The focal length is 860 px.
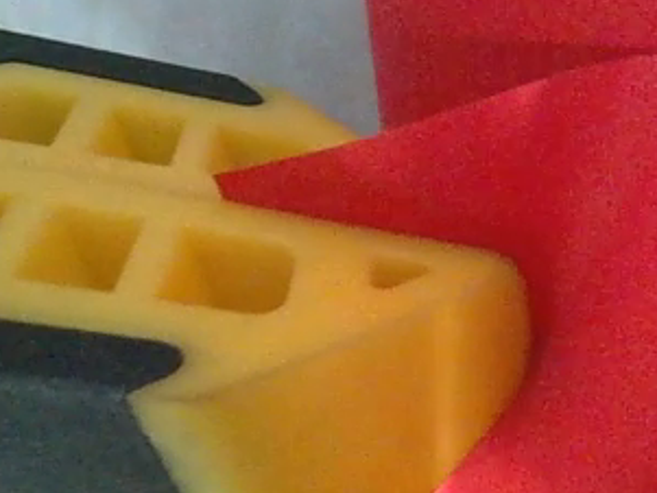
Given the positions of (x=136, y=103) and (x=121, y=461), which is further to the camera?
(x=136, y=103)

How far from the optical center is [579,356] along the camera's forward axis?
8.2 cm

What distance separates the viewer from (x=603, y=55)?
0.257 feet

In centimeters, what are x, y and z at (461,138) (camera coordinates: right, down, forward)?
(1.2, -1.0, 8.0)

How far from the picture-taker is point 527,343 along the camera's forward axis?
8.7cm

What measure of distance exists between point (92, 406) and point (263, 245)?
23 millimetres

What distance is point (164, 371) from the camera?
6.4 cm

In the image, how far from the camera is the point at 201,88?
100 millimetres

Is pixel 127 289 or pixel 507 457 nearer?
pixel 127 289

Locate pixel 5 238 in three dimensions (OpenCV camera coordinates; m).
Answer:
(-0.026, 0.000, 0.074)

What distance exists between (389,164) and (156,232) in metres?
0.022

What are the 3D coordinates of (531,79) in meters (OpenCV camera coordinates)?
(0.020, -0.017, 0.086)

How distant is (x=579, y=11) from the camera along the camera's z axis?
80 millimetres

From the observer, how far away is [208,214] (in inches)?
3.18

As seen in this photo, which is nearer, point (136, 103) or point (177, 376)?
point (177, 376)

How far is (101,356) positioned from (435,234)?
0.110ft

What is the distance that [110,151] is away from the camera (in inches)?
3.60

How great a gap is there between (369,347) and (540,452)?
0.096 feet

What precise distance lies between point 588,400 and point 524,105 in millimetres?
29

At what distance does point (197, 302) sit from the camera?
3.08 inches
